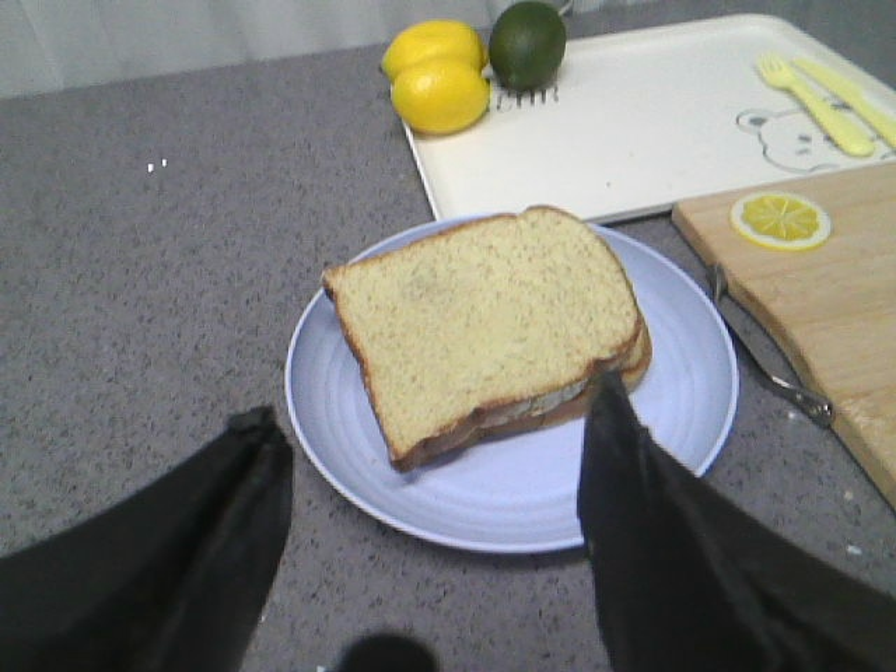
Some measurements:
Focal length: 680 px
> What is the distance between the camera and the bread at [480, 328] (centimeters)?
Maybe 32.9 cm.
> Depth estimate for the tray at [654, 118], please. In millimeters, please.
The camera is 553 mm from the tray at [654, 118].
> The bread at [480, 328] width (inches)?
5.4 in or so.
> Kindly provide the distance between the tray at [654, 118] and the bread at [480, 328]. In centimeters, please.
Roughly 31.3 cm in a straight line.
